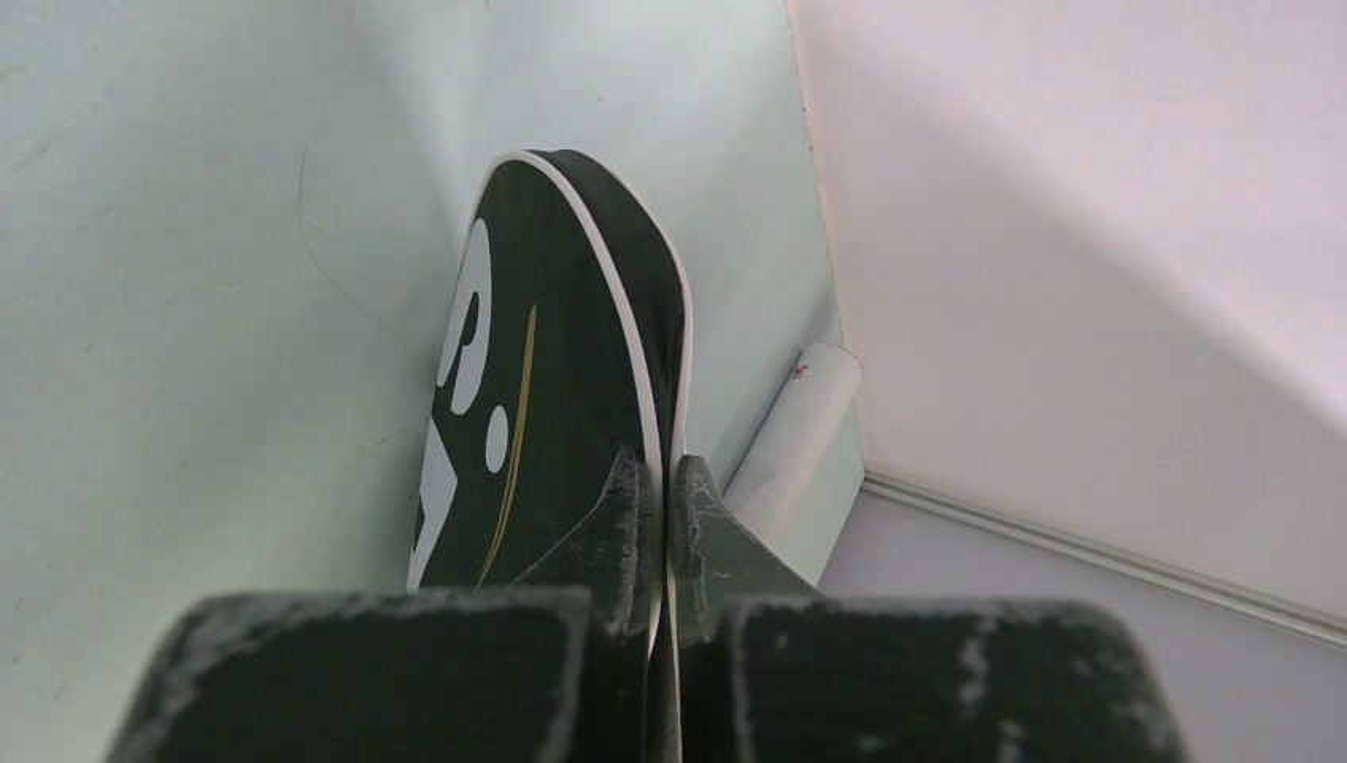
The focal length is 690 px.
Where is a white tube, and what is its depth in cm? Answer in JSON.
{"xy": [798, 433], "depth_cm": 63.3}
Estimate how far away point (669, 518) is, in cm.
10.7
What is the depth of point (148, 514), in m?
0.235
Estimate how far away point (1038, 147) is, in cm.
53.4
